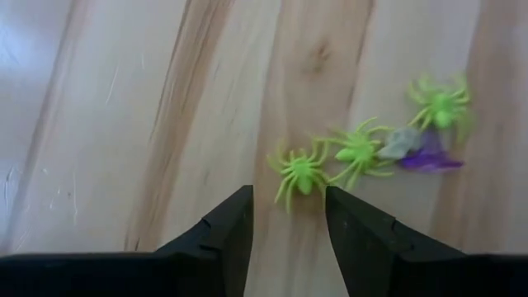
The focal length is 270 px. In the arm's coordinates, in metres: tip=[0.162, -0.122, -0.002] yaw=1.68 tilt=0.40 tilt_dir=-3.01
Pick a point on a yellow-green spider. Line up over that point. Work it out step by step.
Yellow-green spider: pixel (300, 172)
Spot straight below the gripper: (289, 195)
Error right in the picture ~ 0.005 m
Error up in the picture ~ 0.010 m
Picture right, in the arm's axes = (cos(yaw), sin(yaw)) = (cos(1.68), sin(1.68)) = (-0.109, 0.994)
Picture up, in the arm's axes = (-sin(yaw), cos(yaw)) = (-0.994, -0.109)
Move = error right * picture right + error up * picture up = 0.005 * (-0.109, 0.994) + 0.010 * (-0.994, -0.109) = (-0.010, 0.004) m
New position = tip + move = (0.162, -0.122) + (-0.010, 0.004) = (0.152, -0.118) m
Distance to move = sqrt((-0.010)**2 + 0.004**2) = 0.011 m
Already lined up (within 0.02 m)? 0.011 < 0.02, so yes
